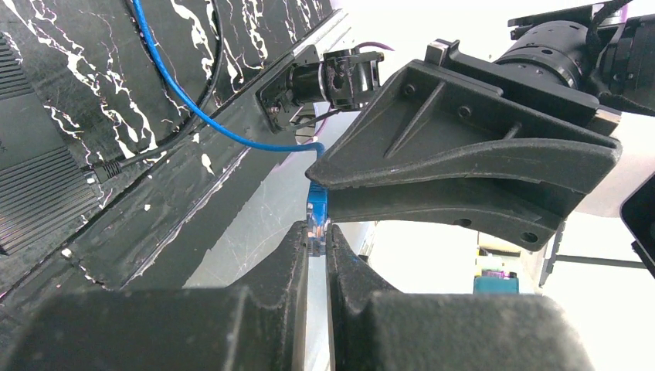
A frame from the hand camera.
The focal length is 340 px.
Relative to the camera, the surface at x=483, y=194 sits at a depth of 17.1 cm.
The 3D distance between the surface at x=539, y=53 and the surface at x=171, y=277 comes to 36.9 cm.
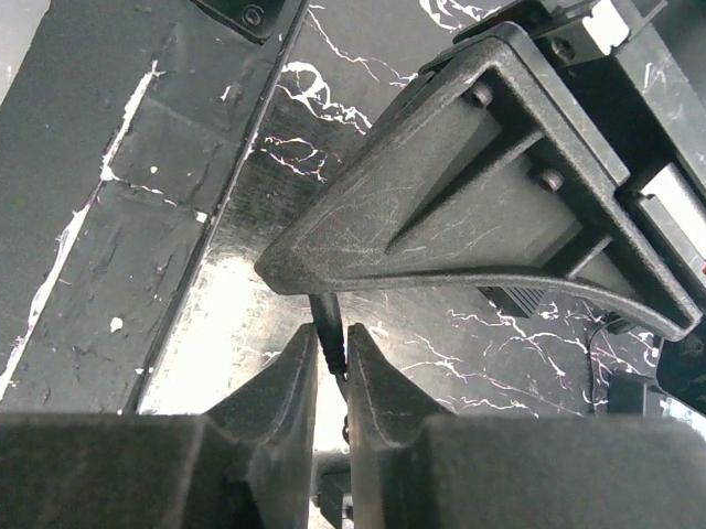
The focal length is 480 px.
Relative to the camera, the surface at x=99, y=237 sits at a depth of 25.9 cm.
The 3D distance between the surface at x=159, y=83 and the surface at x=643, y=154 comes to 24.9 cm.
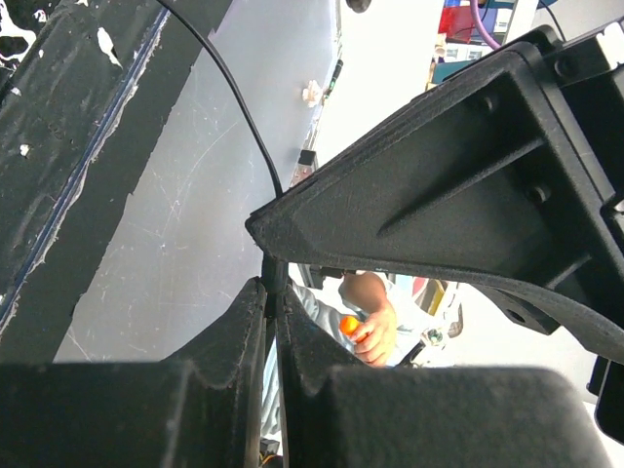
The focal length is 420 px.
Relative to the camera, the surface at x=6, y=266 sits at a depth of 21.7 cm.
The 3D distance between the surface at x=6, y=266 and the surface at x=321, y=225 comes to 19.9 cm.
